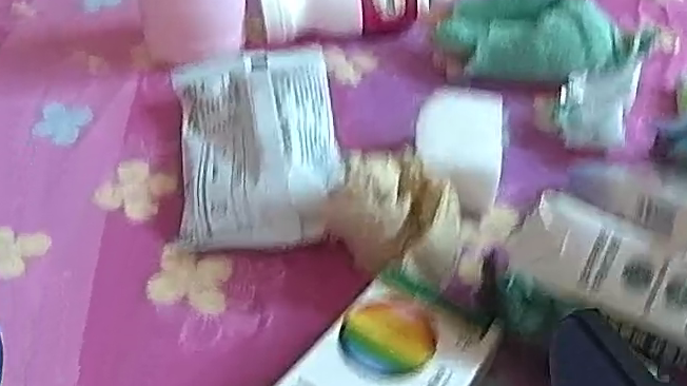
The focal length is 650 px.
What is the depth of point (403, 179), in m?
0.249
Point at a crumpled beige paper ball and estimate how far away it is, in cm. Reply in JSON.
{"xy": [394, 199], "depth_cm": 24.3}
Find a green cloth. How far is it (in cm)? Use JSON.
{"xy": [527, 30], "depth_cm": 35.9}
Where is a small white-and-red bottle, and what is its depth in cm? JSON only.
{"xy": [348, 6], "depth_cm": 40.2}
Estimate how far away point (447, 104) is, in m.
0.310
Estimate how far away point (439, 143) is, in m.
0.288
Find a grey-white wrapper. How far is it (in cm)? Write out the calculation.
Position in the image: (256, 149)
Edges: (181, 153), (338, 147)
Apparent size = √((338 − 181)² + (153 − 147)²) = 157 px
Actual size ≈ 7.7 cm
Distance from the camera = focal length × actual size ÷ apparent size = 650 × 7.7 ÷ 157 = 31.9 cm
